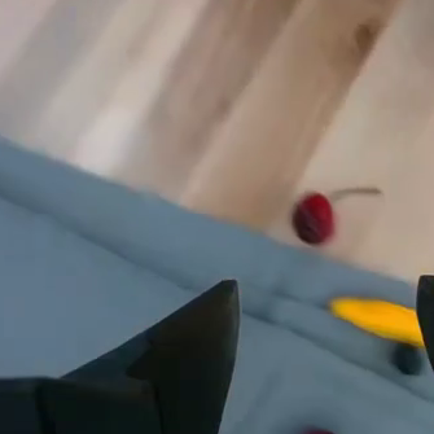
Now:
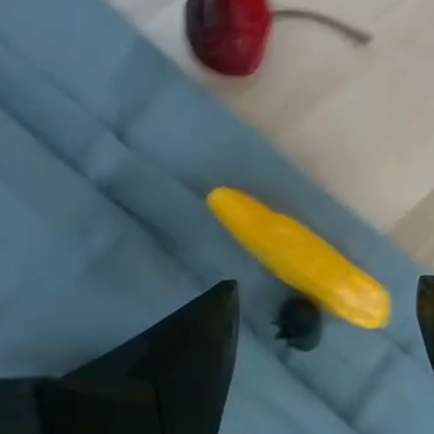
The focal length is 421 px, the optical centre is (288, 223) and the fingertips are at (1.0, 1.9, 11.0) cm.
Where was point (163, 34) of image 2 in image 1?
[283, 235]
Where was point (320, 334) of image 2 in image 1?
[422, 366]
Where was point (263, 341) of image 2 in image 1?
[389, 378]
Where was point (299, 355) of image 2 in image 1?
[414, 380]
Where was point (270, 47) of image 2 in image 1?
[333, 218]
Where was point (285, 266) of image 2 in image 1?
[391, 330]
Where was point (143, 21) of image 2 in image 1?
[266, 231]
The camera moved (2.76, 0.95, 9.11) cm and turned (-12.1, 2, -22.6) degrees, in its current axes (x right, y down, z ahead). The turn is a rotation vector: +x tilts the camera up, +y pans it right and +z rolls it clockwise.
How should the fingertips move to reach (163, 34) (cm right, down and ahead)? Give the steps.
In image 1: (283, 235)
Lens distortion: small
With the camera's turn undone = (283, 235) rotated by (12.1, -2, 22.6) degrees = (282, 142)
Parallax in x = 282 - 163 = 119 px
Pixels from centre = 282 - 288 = -6 px
Depth = (focal length · move right - pixels from centre · move ahead) / parallax = (421 · 2.76 - (-6) · 9.11) / 119 = (1161.96 - (-54.66)) / 119 = 1216.62 / 119 = 10.2 cm
Right of the camera = (x - centre x) · depth / focal length = (163 - 288) · 10.2 / 421 = -3.0 cm
Down from the camera = (y - centre y) · depth / focal length = (34 - 223) · 10.2 / 421 = -4.6 cm
Offset = (right, down, depth) - fingertips = (-3.0, -4.6, 10.2) - (1.0, 1.9, 11.0) = (-4.0, -6.5, -0.8) cm
Would the fingertips close on that exact spot? no
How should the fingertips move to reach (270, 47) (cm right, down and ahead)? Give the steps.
In image 1: (333, 218)
Lens distortion: small
With the camera's turn undone = (333, 218) rotated by (12.1, -2, 22.6) degrees = (335, 145)
Parallax in y = 145 - 47 = 98 px
Pixels from centre = 145 - 223 = -78 px
Depth = (focal length · move down - pixels from centre · move ahead) / parallax = (421 · 0.95 - (-78) · 9.11) / 98 = (399.95 - (-710.58)) / 98 = 1110.53 / 98 = 11.3 cm
Right of the camera = (x - centre x) · depth / focal length = (270 - 288) · 11.3 / 421 = -0.5 cm
Down from the camera = (y - centre y) · depth / focal length = (47 - 223) · 11.3 / 421 = -4.7 cm
Offset = (right, down, depth) - fingertips = (-0.5, -4.7, 11.3) - (1.0, 1.9, 11.0) = (-1.5, -6.6, 0.3) cm
Would the fingertips close on that exact spot? no
